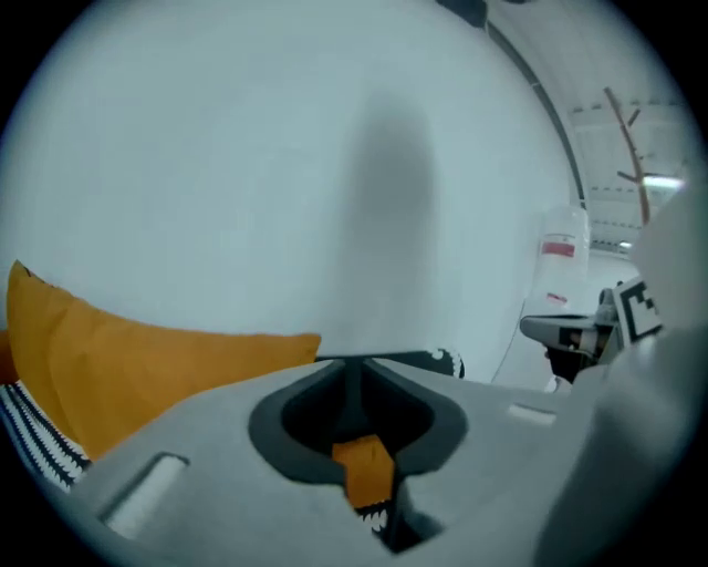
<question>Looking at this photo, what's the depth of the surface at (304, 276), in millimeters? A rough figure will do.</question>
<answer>Roughly 289 millimetres.</answer>
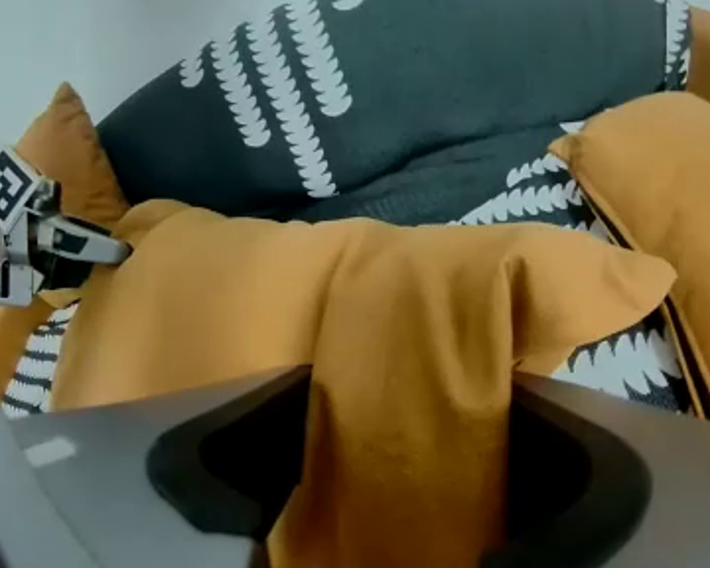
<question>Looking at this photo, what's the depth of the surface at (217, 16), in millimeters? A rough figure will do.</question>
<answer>Roughly 335 millimetres.</answer>
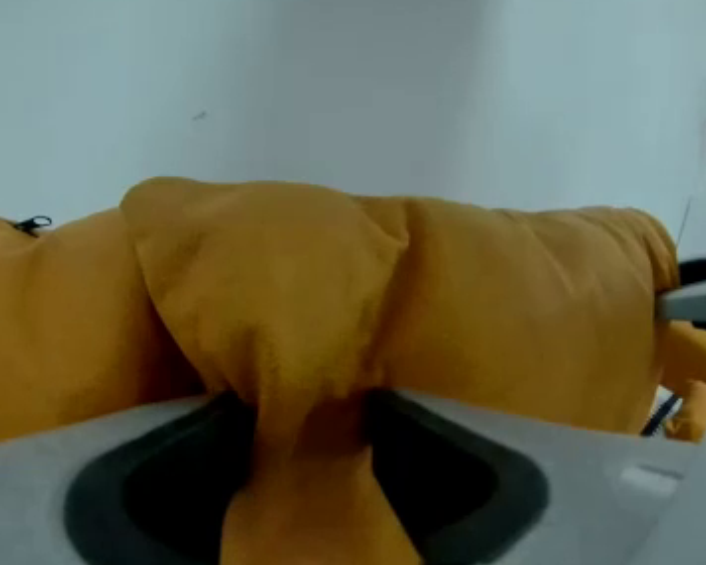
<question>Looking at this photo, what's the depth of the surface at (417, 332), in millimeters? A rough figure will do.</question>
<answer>Roughly 108 millimetres.</answer>
